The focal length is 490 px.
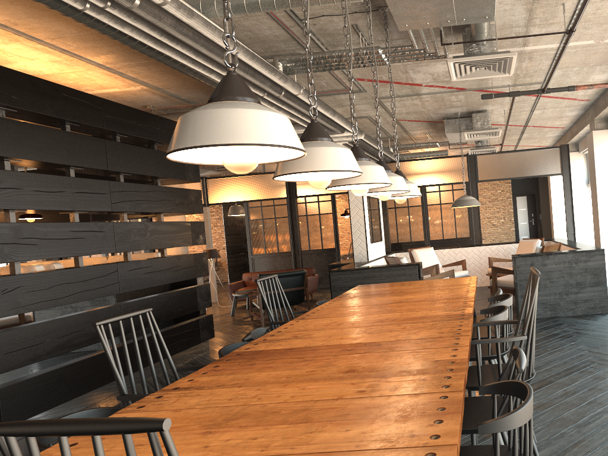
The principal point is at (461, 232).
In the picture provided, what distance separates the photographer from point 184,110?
21.6ft

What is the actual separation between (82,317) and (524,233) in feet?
48.1

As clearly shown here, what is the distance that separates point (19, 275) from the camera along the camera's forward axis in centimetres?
365

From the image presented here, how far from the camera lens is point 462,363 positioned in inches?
73.5

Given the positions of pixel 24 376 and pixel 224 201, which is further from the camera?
pixel 224 201

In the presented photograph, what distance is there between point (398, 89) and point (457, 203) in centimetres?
220

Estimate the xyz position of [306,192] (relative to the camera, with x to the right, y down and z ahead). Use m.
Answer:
(-3.33, -0.88, 10.68)

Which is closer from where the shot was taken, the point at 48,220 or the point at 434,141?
the point at 48,220

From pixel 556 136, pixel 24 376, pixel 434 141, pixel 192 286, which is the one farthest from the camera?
pixel 556 136

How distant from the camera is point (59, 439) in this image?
2.87 feet

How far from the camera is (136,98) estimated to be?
590cm

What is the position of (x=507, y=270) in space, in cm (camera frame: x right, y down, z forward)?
(66, 53, 700)

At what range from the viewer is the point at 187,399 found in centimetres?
170

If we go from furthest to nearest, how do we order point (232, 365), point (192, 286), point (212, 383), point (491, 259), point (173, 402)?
1. point (491, 259)
2. point (192, 286)
3. point (232, 365)
4. point (212, 383)
5. point (173, 402)

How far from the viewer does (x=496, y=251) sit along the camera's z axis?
9.77 meters

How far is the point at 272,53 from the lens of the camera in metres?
4.81

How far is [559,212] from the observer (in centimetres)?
1398

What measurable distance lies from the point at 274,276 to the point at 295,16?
6.93 ft

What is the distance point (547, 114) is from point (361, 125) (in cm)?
328

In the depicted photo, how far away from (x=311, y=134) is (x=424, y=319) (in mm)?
1263

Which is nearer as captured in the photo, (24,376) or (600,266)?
(24,376)

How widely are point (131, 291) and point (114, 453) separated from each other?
4.16m

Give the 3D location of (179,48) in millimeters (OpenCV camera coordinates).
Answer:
(-2013, -1319, 3531)
